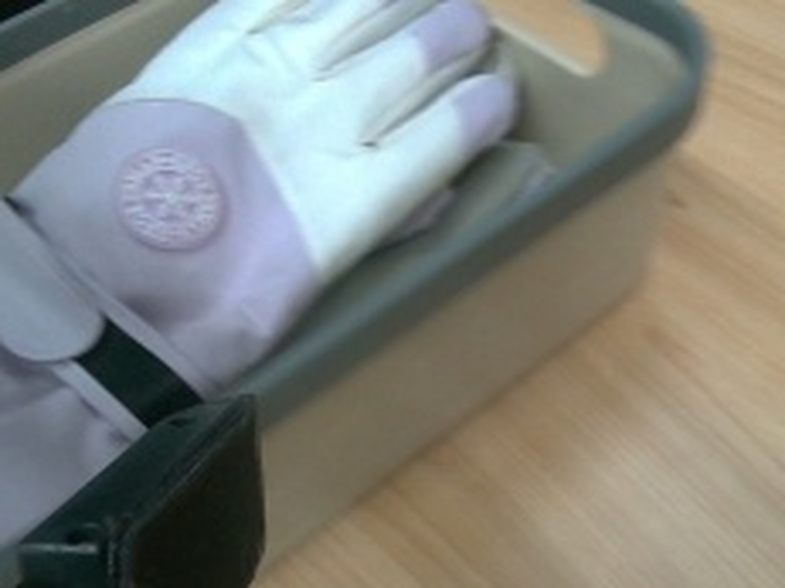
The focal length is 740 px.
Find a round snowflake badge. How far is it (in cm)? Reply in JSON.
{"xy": [168, 195], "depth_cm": 21.3}
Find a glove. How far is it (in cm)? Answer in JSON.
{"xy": [300, 127], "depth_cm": 22.8}
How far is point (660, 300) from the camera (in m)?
0.27
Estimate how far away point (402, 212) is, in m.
0.23
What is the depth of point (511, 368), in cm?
24.2
